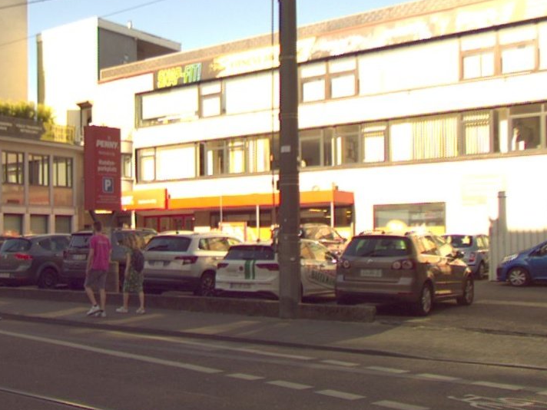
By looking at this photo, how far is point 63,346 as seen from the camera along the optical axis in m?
12.3

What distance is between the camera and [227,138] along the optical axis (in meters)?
38.8

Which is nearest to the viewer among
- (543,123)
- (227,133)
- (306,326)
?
(306,326)

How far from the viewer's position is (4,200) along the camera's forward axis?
119ft

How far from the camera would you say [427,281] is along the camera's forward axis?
14935mm

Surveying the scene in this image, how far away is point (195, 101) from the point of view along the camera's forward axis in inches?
1584

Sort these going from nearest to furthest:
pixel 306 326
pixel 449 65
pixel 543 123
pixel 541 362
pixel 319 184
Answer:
pixel 541 362 < pixel 306 326 < pixel 543 123 < pixel 449 65 < pixel 319 184

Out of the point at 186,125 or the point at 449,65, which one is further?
the point at 186,125

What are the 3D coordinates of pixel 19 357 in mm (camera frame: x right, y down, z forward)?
(-3720, 2190, 10792)

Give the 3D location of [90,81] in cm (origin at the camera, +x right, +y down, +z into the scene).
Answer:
(-1063, -708, 4372)

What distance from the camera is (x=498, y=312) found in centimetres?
1721

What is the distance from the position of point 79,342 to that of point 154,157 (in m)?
29.1

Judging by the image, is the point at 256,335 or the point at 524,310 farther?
the point at 524,310

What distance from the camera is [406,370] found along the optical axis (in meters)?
10.5

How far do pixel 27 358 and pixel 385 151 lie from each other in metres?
25.8

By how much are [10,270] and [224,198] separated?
19410mm

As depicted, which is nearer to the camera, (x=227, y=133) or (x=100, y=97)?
(x=227, y=133)

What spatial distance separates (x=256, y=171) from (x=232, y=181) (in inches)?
50.5

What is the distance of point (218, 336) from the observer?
13539mm

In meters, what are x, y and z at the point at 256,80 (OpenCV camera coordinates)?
(-0.99, -5.92, 38.30)

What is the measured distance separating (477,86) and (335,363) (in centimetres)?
2387

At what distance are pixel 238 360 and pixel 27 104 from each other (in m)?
38.1

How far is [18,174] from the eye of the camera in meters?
37.2
